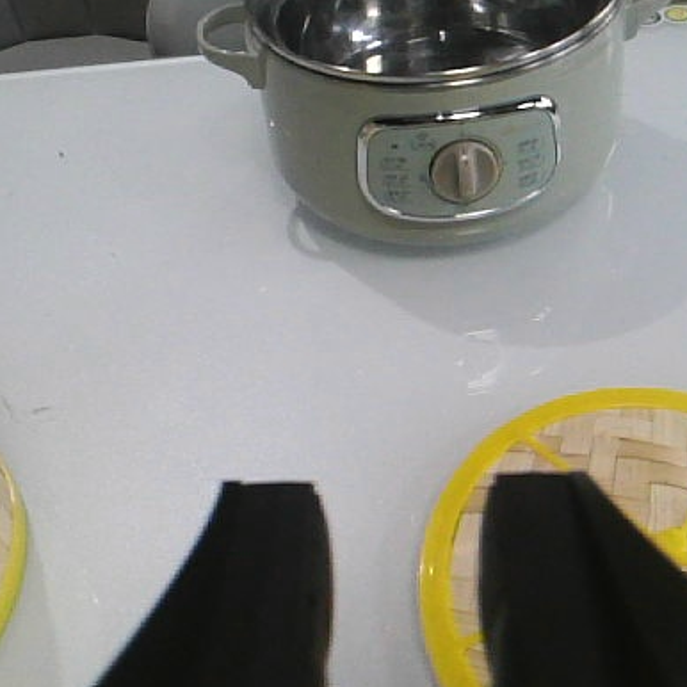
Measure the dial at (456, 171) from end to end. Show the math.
Physical span ≈ 4.1 cm
Edges: (429, 171), (499, 171)
Span in the image = 499 − 429 = 70 px
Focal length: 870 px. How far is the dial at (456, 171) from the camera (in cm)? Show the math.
Distance from the camera = focal length × physical span / span in the image = 870 × 4.1 / 70 = 51.0 cm
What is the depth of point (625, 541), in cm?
9.5
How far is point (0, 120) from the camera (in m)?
0.749
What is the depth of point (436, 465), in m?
0.475
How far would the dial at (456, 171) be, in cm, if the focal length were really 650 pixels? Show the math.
Distance from the camera = focal length × physical span / span in the image = 650 × 4.1 / 70 = 38.1 cm
